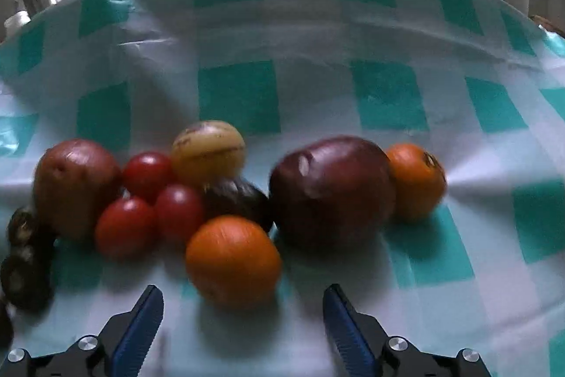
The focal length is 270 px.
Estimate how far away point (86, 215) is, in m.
0.138
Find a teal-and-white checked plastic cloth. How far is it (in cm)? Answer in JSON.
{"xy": [296, 42], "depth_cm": 16.2}
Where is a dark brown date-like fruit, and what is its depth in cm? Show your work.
Location: (238, 196)
Opposite edges: (203, 193), (270, 209)
Span in pixels = sqrt((270 - 203)^2 + (209 - 193)^2) = 69 px
Physical span: about 3.5 cm
Depth = focal length * physical span / span in pixels = 270 * 3.5 / 69 = 13.7 cm
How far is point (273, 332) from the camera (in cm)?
11.8
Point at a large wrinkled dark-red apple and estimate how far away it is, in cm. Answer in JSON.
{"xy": [333, 190], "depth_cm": 11.0}
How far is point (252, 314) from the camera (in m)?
0.125
